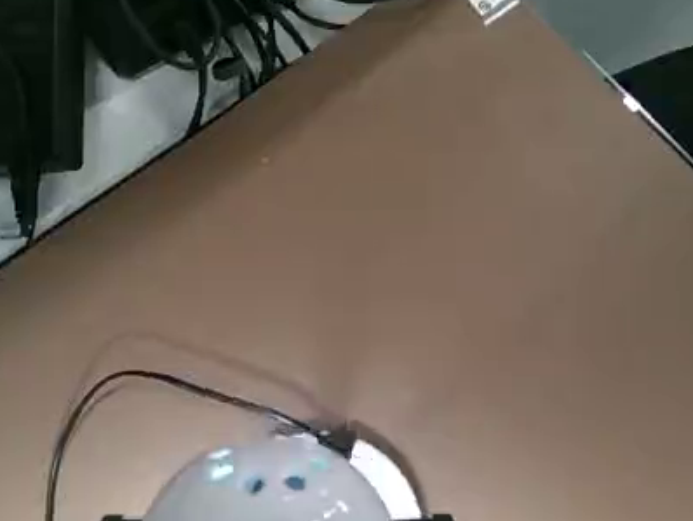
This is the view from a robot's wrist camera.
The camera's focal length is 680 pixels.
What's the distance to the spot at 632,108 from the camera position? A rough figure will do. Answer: 62 centimetres
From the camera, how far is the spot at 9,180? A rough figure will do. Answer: 54 centimetres
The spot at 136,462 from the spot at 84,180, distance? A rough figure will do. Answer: 23 centimetres
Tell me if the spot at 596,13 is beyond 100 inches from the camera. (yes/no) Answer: no
